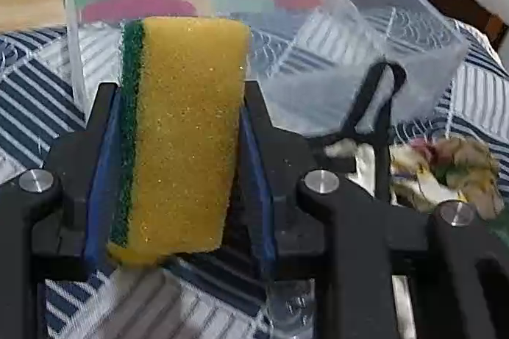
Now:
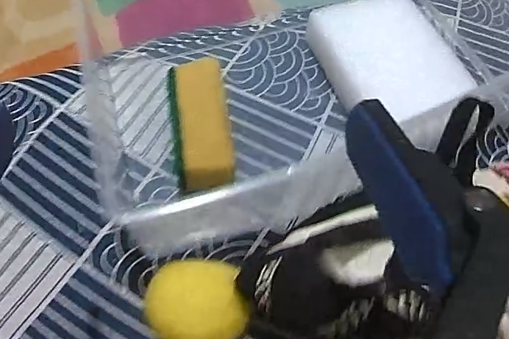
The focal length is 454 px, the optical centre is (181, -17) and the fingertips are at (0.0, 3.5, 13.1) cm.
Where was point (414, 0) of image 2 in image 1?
[350, 18]
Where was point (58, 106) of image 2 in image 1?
[29, 53]
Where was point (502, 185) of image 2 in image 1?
[417, 157]
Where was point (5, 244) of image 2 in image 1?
out of view
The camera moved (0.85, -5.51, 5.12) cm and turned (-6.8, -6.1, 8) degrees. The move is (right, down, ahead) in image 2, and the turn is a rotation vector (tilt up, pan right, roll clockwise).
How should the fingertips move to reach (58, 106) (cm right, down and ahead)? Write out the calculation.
In image 1: (29, 53)
Lens distortion: small
Without the rotation = (29, 53) rotated by (6.8, 6.1, -8) degrees = (90, 14)
Disparity in y = 14 − 106 = -92 px
Pixels from centre = 14 − (-17) = 31 px
Depth = (focal length × move down − pixels from centre × move ahead) ÷ disparity = (454 × (-5.51) − 31 × 5.12) ÷ (-92) = (-2501.54 − 158.72) ÷ (-92) = -2660.26 ÷ (-92) = 28.9 cm
Right of the camera ≈ -8.3 cm
Down from the camera ≈ 8.3 cm
From the fingertips = (right, down, depth) − fingertips = (-8.3, 8.3, 28.9) − (0.0, 3.5, 13.1) = (-8.3, 4.8, 15.8) cm
Is that point where the fingertips would close? no
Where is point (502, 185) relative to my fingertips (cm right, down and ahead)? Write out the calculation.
In image 1: (417, 157)
Lens distortion: too large to triangulate
Estimated depth ≈ 18.8 cm
Right of the camera ≈ 18.1 cm
Down from the camera ≈ 11.4 cm
From the fingertips = (right, down, depth) − fingertips = (18.1, 11.4, 18.8) − (0.0, 3.5, 13.1) = (18.1, 7.9, 5.7) cm
Is that point where the fingertips would close? no
